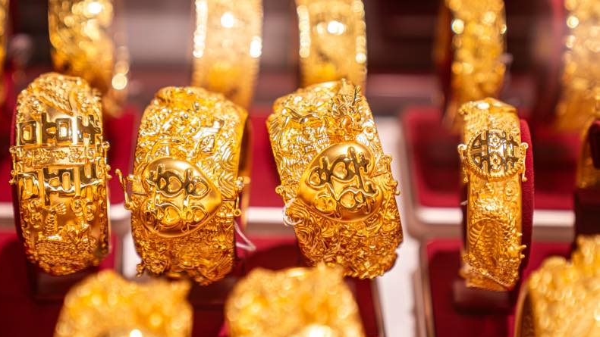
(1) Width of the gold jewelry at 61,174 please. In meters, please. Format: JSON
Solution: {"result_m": 0.031}
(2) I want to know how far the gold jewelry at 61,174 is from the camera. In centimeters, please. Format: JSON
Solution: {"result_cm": 37.6}
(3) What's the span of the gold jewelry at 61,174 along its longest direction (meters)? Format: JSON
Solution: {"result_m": 0.065}
